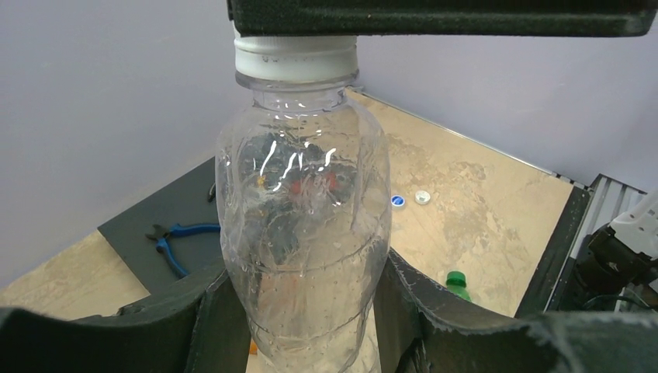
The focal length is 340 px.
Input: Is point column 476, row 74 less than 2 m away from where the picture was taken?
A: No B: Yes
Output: B
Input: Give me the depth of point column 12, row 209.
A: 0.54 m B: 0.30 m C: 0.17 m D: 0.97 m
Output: A
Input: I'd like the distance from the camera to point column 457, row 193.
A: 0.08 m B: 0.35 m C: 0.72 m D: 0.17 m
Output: C
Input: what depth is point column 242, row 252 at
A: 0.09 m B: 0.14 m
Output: A
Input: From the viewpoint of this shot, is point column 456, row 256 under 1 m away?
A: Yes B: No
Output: A
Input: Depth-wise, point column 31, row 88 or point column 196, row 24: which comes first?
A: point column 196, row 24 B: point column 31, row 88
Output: B
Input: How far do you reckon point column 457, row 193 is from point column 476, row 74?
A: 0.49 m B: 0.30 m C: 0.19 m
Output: B
